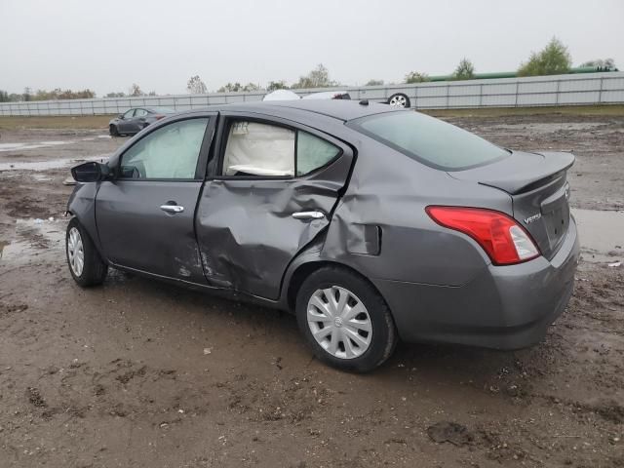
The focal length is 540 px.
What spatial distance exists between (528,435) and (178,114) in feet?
10.6

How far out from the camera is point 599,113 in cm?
2745

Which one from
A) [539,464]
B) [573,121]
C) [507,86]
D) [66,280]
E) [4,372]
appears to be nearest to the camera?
[539,464]

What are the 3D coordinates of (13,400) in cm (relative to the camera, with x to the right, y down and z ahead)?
(-180, 100, 323)

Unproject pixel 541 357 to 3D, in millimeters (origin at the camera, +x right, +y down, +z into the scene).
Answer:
(1483, 797, 3461)

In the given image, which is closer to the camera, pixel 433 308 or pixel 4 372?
pixel 433 308

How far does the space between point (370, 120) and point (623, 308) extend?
2451 millimetres

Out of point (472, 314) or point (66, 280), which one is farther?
point (66, 280)

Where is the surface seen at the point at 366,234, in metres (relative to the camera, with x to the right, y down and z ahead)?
(0.31, 0.00, 3.04)

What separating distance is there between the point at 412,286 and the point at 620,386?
4.55ft

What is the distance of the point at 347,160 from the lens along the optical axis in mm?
3227

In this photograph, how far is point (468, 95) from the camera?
124ft

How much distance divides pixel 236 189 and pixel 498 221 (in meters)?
1.76

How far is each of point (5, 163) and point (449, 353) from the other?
1525cm

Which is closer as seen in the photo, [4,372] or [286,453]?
[286,453]

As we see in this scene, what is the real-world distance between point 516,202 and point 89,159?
1422cm

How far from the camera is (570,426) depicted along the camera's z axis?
276cm

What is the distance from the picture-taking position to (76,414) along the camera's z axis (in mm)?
3057

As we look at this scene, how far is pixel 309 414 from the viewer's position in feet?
9.78

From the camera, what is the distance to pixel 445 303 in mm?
2871

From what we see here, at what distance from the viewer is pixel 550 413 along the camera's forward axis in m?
2.88

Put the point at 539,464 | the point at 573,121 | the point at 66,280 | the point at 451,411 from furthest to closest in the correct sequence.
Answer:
the point at 573,121
the point at 66,280
the point at 451,411
the point at 539,464

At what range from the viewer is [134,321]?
14.1ft
